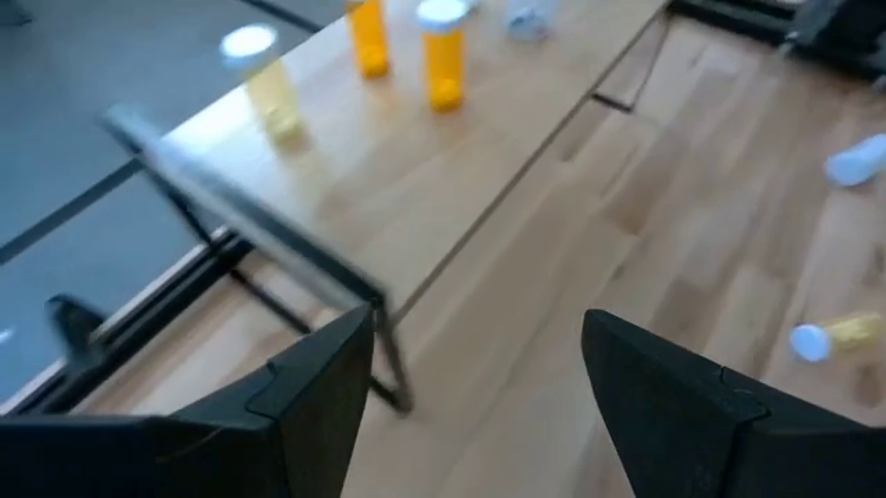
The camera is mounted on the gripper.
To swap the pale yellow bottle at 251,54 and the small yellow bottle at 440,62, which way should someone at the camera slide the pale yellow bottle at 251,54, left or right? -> right
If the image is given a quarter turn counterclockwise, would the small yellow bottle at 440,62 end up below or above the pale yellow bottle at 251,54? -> above
